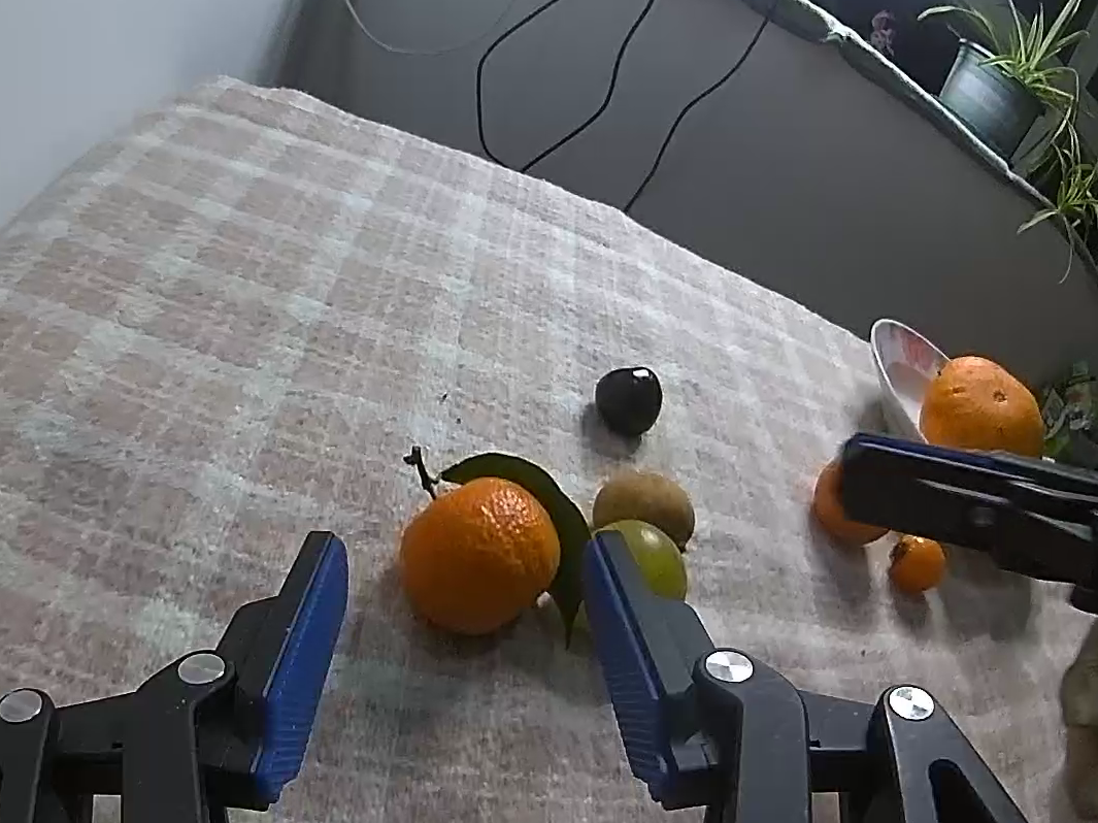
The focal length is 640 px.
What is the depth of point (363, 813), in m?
0.106
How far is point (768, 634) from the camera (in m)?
0.177
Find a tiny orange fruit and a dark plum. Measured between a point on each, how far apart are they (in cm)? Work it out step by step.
Tiny orange fruit: pixel (918, 562), depth ≈ 21.0 cm
Dark plum: pixel (627, 400), depth ≈ 21.6 cm
Gap across the image ≈ 15.1 cm
Depth gap = 21.6 - 21.0 = 0.6 cm
Distance = sqrt(gap across the image^2 + depth gap^2) = sqrt(15.1^2 + 0.6^2) = 15.1 cm
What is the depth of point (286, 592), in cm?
9.6
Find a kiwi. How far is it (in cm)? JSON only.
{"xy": [643, 508], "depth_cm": 17.3}
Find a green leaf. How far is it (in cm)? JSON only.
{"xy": [564, 522], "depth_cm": 15.1}
